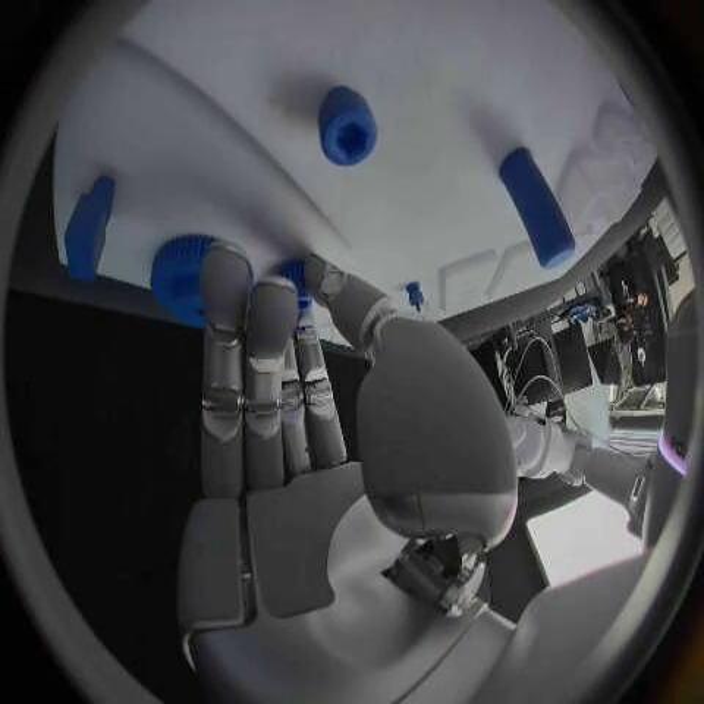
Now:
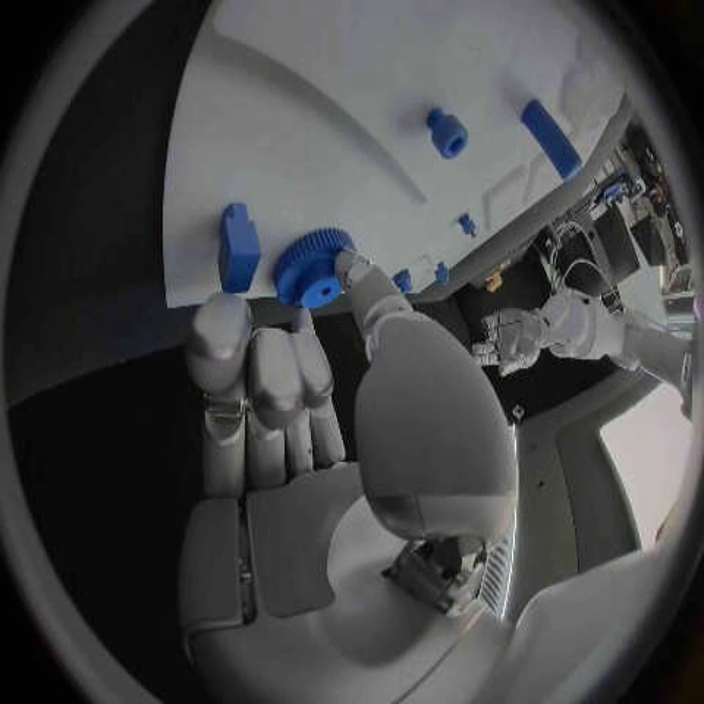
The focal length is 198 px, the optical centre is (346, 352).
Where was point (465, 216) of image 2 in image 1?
[414, 285]
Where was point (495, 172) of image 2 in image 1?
[458, 245]
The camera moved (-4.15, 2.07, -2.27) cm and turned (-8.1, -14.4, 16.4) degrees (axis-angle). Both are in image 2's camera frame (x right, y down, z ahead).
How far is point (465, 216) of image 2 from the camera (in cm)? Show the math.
Match in image 1: (414, 285)
Lens distortion: too large to triangulate
Depth ≈ 16.3 cm
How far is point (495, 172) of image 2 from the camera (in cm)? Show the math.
Match in image 1: (458, 245)
Lens distortion: too large to triangulate
Depth ≈ 11.3 cm
